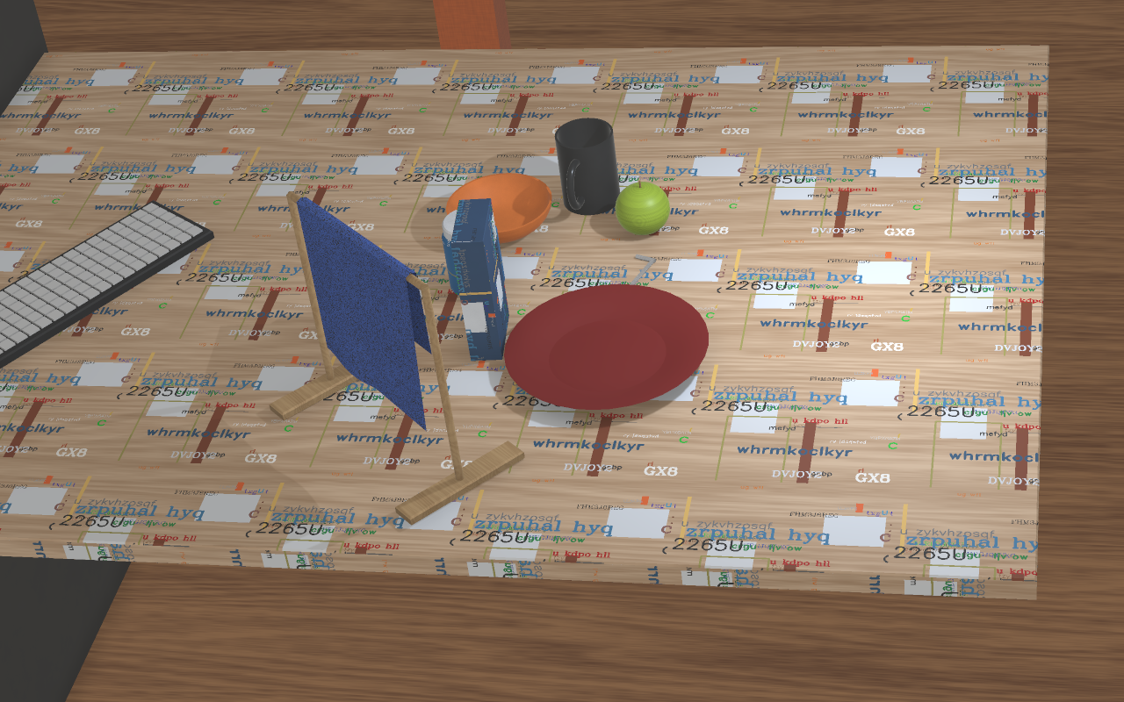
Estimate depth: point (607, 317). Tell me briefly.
Maybe 278 centimeters.
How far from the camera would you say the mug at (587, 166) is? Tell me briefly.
Looks like 292 centimeters.
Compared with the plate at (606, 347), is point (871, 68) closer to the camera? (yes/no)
no
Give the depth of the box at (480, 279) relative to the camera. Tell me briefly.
I'd say 267 centimeters.
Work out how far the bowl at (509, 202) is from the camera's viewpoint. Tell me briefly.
Somewhere near 300 centimeters.
